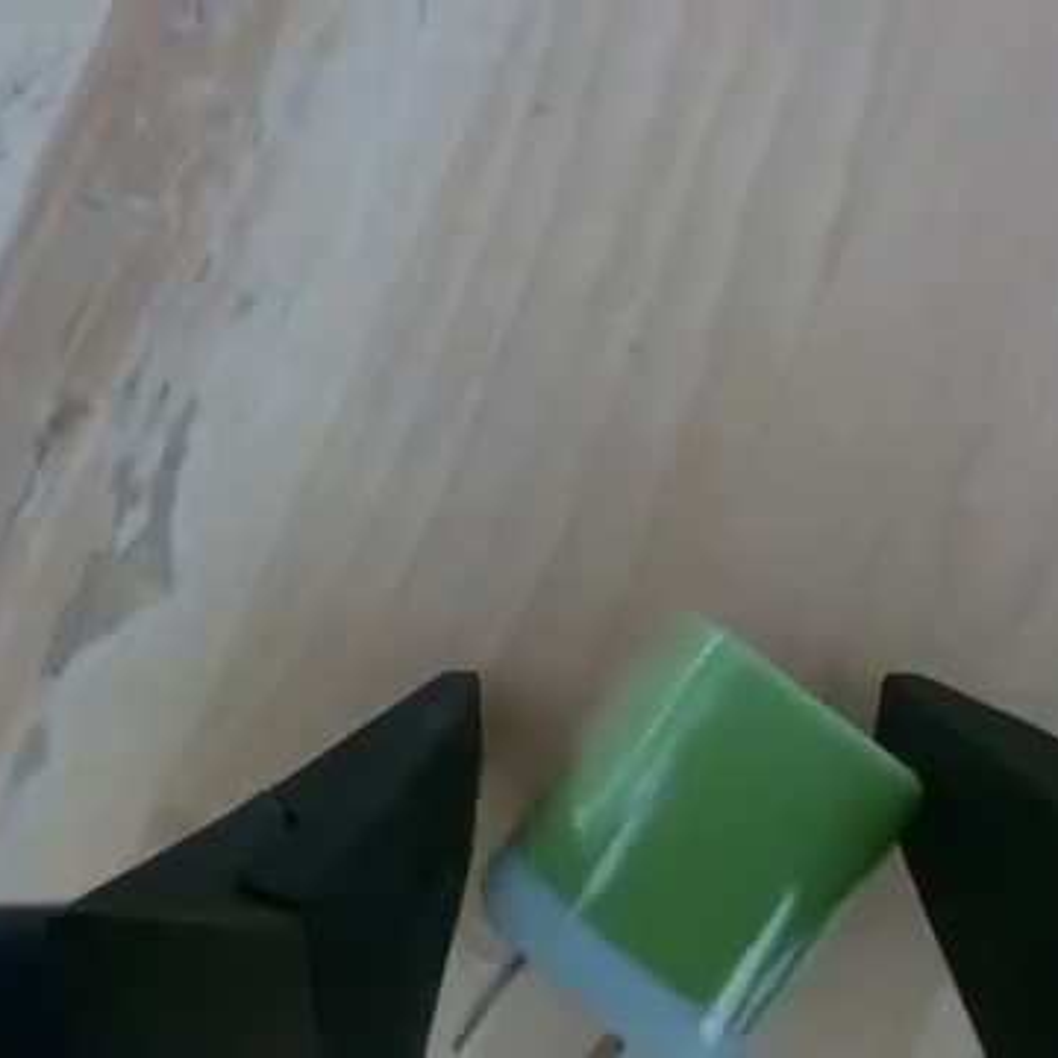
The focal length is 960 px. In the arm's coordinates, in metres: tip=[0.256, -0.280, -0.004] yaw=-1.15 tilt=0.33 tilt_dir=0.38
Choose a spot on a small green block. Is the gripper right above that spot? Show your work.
Small green block: pixel (706, 824)
Spot straight below the gripper: (677, 705)
Gap right in the image ≈ 0.000 m
Gap up in the image ≈ -0.005 m
Image right, in the arm's axes = (cos(yaw), sin(yaw)) = (cos(-1.15), sin(-1.15)) = (0.408, -0.913)
Image up, in the arm's axes = (-sin(yaw), cos(yaw)) = (0.913, 0.408)
Move = gap right × image right + gap up × image up = 0.000 × (0.408, -0.913) + (-0.005) × (0.913, 0.408) = (-0.005, -0.002) m
Target = tip + move = (0.256, -0.280) + (-0.005, -0.002) = (0.251, -0.282) m
Distance to move = √((-0.005)² + (-0.002)²) = 0.005 m
Lined up (within 0.02 m)? 0.005 < 0.02, so yes
